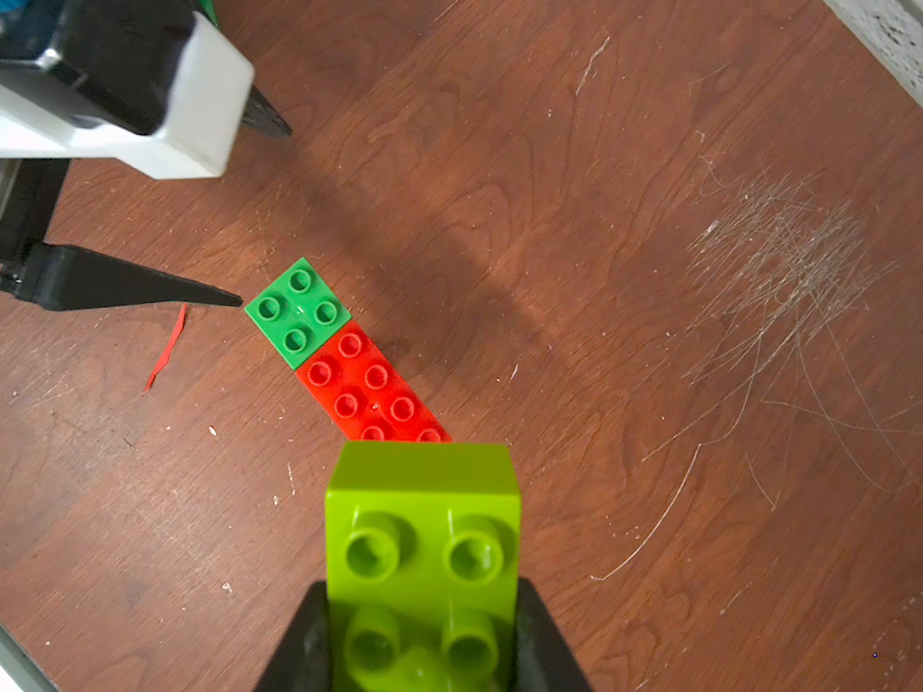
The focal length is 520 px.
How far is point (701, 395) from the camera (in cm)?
37.0
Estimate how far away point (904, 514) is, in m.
0.38
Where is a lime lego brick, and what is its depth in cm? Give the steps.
Pixel: (420, 504)
Edge pixels: (329, 613), (514, 613)
Size in the image = 514 - 329 = 185 px
Physical size: about 3.1 cm
Distance = focal length * physical size / size in the image = 520 * 3.1 / 185 = 8.7 cm
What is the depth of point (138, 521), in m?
0.32
